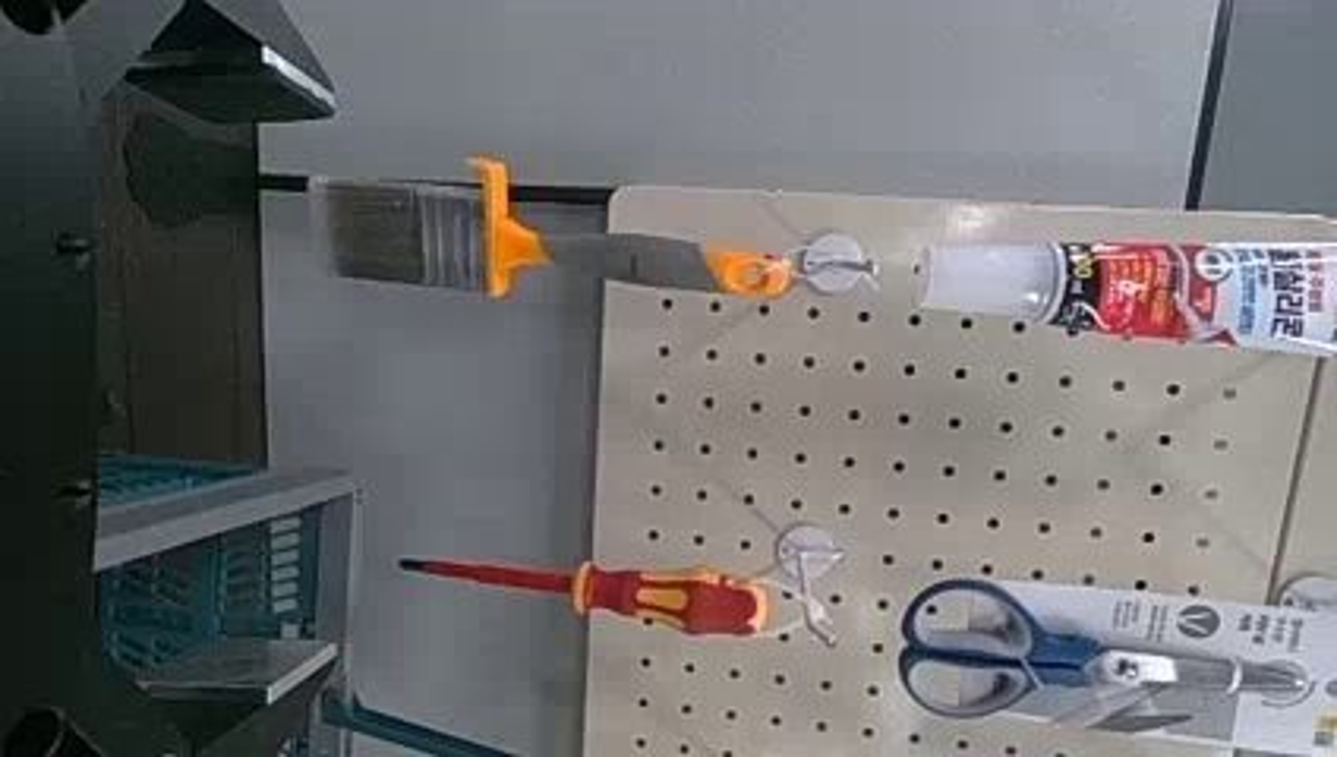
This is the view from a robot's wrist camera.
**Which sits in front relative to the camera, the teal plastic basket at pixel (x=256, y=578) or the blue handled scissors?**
The blue handled scissors

